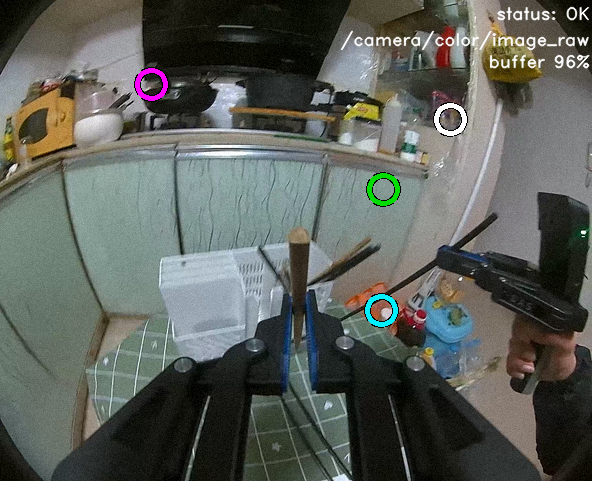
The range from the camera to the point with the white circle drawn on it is 661 mm.
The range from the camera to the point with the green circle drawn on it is 756 mm.
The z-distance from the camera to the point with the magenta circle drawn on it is 764 mm.
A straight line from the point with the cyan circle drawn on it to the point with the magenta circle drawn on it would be 1536 mm long.
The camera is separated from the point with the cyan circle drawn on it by 847 mm.
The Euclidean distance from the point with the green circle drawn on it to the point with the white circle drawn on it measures 461 mm.
